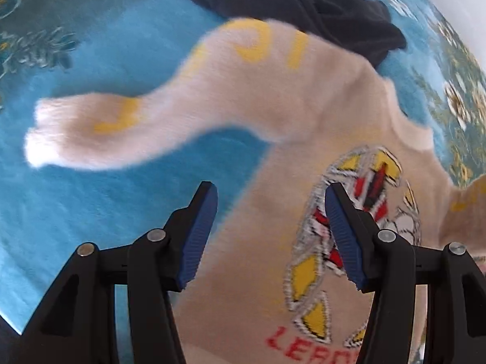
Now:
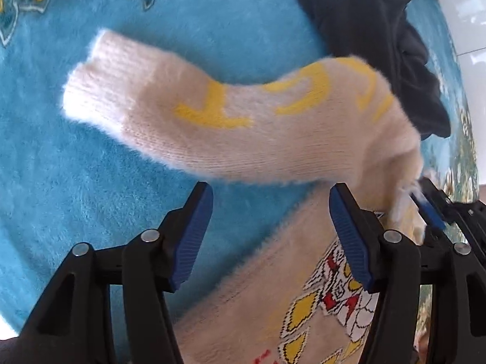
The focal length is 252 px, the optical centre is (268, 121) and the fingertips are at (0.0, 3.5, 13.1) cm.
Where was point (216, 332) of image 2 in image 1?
[203, 316]
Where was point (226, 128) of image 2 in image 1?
[134, 126]
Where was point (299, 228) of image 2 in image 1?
[259, 193]
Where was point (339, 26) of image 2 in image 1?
[235, 2]
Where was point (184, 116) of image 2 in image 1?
[103, 131]
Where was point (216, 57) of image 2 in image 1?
[126, 79]
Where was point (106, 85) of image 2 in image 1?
[47, 133]
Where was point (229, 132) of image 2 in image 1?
[133, 127]
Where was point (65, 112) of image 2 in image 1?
[30, 163]
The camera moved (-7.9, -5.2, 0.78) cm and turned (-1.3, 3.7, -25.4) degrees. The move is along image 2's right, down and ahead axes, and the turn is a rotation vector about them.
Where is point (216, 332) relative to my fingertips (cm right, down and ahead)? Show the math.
Same point in image 1: (203, 316)
Lens distortion: too large to triangulate
Depth ≈ 14.7 cm
Right of the camera ≈ -4.1 cm
Down from the camera ≈ 17.0 cm
From the fingertips = (right, down, depth) - fingertips = (-4.1, 17.0, 14.7) - (0.0, 3.5, 13.1) = (-4.1, 13.5, 1.6) cm
Between the fingers? no
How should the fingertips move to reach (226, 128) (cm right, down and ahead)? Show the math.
Same point in image 1: (134, 126)
Lens distortion: too large to triangulate
Depth ≈ 15.8 cm
Right of the camera = (x - centre x) * depth / focal length = (226 - 268) * 15.8 / 252 = -2.6 cm
Down from the camera = (y - centre y) * depth / focal length = (128 - 121) * 15.8 / 252 = 0.4 cm
From the fingertips = (right, down, depth) - fingertips = (-2.6, 0.4, 15.8) - (0.0, 3.5, 13.1) = (-2.6, -3.1, 2.7) cm
Between the fingers? no
